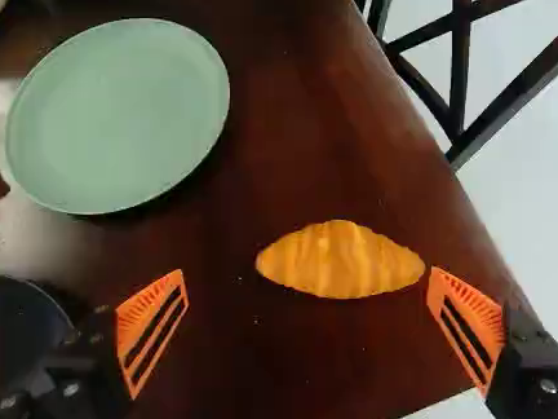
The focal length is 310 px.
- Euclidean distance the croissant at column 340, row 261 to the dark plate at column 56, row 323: 10.2 in
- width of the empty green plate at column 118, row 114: 10.1 in
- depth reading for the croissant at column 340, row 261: 9.6 in
